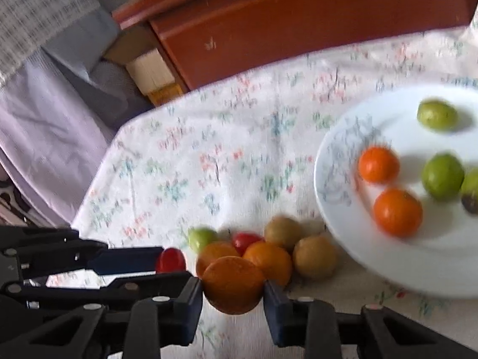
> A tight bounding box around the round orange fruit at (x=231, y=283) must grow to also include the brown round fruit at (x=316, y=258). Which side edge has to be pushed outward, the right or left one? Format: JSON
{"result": "right"}
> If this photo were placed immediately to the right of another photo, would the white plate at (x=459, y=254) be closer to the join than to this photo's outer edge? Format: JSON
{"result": "no"}
